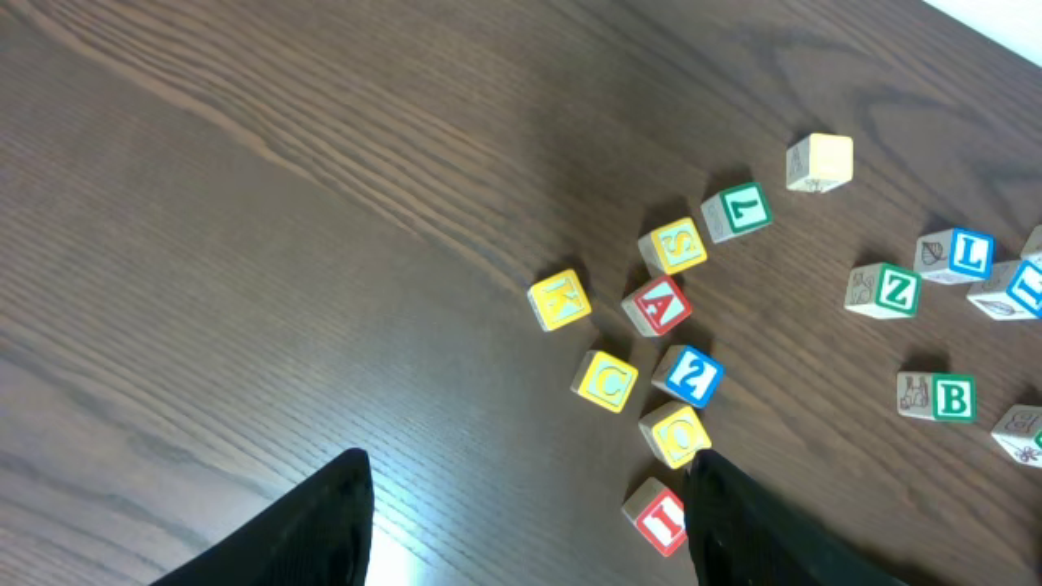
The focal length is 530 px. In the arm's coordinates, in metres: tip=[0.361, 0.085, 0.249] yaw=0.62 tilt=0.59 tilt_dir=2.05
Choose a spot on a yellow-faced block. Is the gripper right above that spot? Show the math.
Yellow-faced block: pixel (671, 246)
Spot straight below the gripper: (484, 392)
Offset right in the image ≈ 0.116 m
Offset up in the image ≈ 0.095 m
Image right, in the arm's axes = (cos(yaw), sin(yaw)) = (cos(0.62), sin(0.62)) = (0.814, 0.581)
Image up, in the arm's axes = (-sin(yaw), cos(yaw)) = (-0.581, 0.814)
Move = offset right × image right + offset up × image up = 0.116 × (0.814, 0.581) + 0.095 × (-0.581, 0.814) = (0.039, 0.145) m
Target = tip + move = (0.361, 0.085) + (0.039, 0.145) = (0.400, 0.230) m
Length of the move = √(0.039² + 0.145²) = 0.150 m
Lined up (within 0.02 m)? 0.150 ≥ 0.02, so no
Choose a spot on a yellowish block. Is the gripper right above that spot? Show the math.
Yellowish block: pixel (819, 160)
Spot straight below the gripper: (484, 392)
Offset right in the image ≈ 0.219 m
Offset up in the image ≈ 0.157 m
Image right, in the arm's axes = (cos(yaw), sin(yaw)) = (cos(0.62), sin(0.62)) = (0.814, 0.581)
Image up, in the arm's axes = (-sin(yaw), cos(yaw)) = (-0.581, 0.814)
Move = offset right × image right + offset up × image up = 0.219 × (0.814, 0.581) + 0.157 × (-0.581, 0.814) = (0.087, 0.255) m
Target = tip + move = (0.361, 0.085) + (0.087, 0.255) = (0.448, 0.340) m
Length of the move = √(0.087² + 0.255²) = 0.269 m
Lined up (within 0.02 m)? 0.269 ≥ 0.02, so no
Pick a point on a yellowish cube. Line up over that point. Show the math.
Yellowish cube: pixel (559, 300)
Spot straight below the gripper: (484, 392)
Offset right in the image ≈ 0.044 m
Offset up in the image ≈ 0.060 m
Image right, in the arm's axes = (cos(yaw), sin(yaw)) = (cos(0.62), sin(0.62)) = (0.814, 0.581)
Image up, in the arm's axes = (-sin(yaw), cos(yaw)) = (-0.581, 0.814)
Move = offset right × image right + offset up × image up = 0.044 × (0.814, 0.581) + 0.060 × (-0.581, 0.814) = (0.001, 0.074) m
Target = tip + move = (0.361, 0.085) + (0.001, 0.074) = (0.362, 0.159) m
Length of the move = √(0.001² + 0.074²) = 0.074 m
Lined up before the move (within 0.02 m)? 0.074 ≥ 0.02, so no
